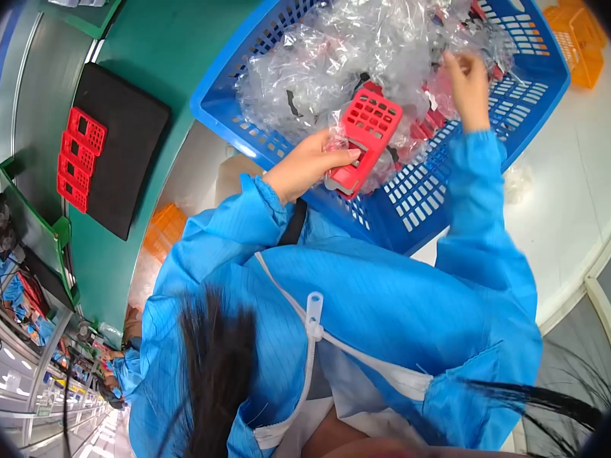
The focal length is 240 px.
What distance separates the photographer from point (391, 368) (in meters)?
0.106

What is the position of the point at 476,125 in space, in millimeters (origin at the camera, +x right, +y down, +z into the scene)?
(227, -134, 226)

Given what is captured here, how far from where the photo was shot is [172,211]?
121.2cm

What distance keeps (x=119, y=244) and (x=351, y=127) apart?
0.627 meters

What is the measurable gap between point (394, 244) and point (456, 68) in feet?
1.168

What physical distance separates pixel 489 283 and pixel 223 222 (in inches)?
11.55

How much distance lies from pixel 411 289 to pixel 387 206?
1.395 feet

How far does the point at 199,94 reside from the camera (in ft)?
0.913

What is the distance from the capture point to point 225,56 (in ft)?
0.812

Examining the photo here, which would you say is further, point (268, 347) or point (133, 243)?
point (133, 243)

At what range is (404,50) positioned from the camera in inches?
13.47

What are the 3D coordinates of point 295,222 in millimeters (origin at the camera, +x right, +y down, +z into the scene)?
(-16, -11, 380)

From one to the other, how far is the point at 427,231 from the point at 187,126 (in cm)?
48.1

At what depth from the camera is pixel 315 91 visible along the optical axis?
1.273 feet

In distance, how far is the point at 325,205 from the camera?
1.354 ft

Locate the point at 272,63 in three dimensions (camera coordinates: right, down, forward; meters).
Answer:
(-0.057, -0.289, 0.333)

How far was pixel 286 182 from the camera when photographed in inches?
10.59

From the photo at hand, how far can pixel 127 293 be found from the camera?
0.655 m

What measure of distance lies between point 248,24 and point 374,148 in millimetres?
244
